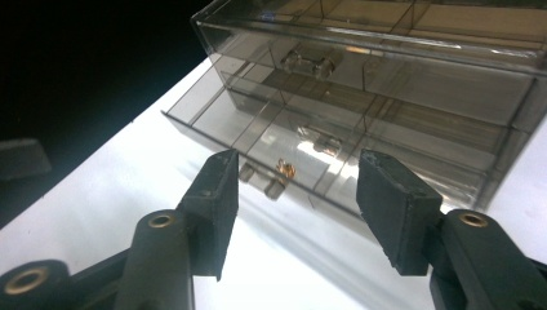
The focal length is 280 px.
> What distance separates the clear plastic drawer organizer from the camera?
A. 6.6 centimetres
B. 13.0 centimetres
B.
